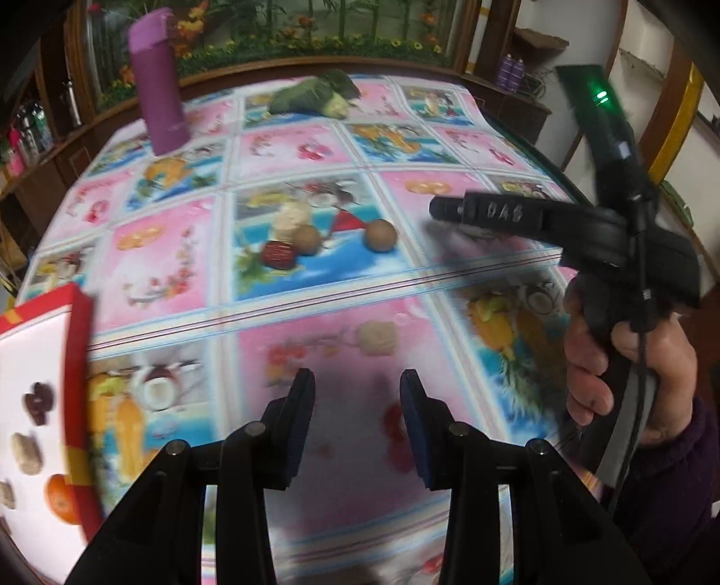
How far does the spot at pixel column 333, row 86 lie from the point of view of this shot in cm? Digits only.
31.1
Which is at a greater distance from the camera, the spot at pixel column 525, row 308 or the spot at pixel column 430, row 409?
spot at pixel column 525, row 308
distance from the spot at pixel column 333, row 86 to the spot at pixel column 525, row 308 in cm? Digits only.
38.1
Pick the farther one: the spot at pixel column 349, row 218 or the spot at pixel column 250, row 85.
spot at pixel column 250, row 85
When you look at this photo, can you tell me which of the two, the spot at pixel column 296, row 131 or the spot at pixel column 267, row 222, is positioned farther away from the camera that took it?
spot at pixel column 296, row 131
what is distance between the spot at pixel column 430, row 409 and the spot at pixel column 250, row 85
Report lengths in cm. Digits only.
57.3
